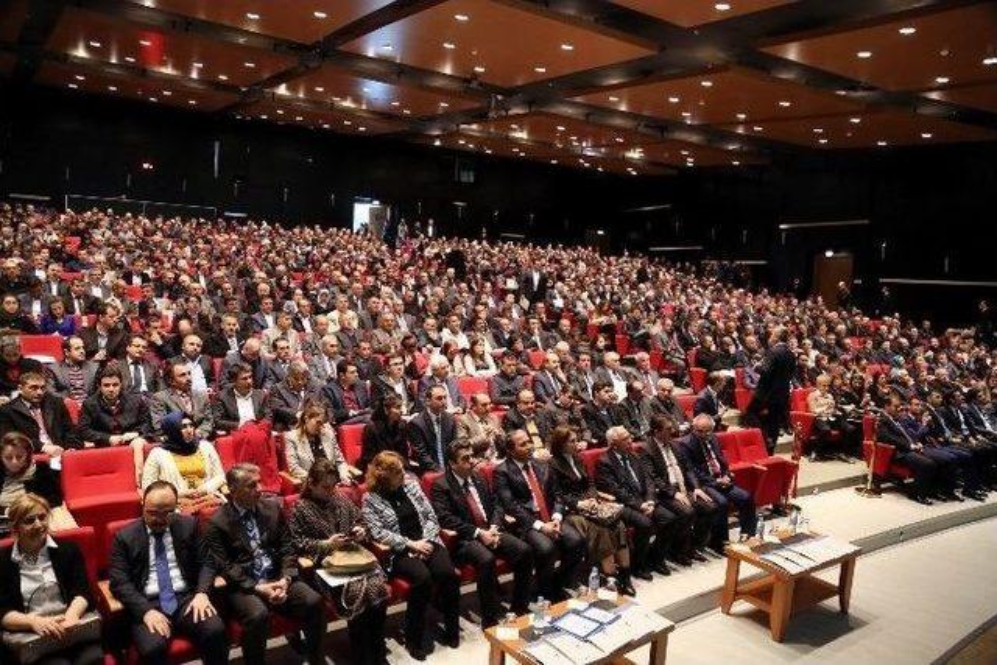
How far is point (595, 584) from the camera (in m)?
4.113
